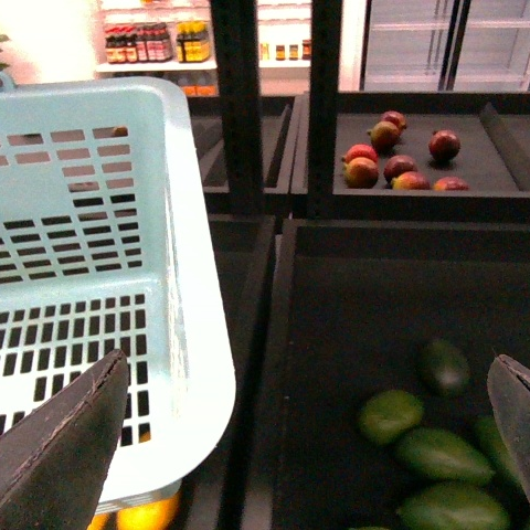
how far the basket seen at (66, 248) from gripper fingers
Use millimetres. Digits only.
384
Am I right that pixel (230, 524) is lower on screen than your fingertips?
yes
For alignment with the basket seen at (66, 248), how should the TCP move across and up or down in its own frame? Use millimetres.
left: 207; down: 124
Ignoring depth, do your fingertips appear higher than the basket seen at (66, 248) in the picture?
no
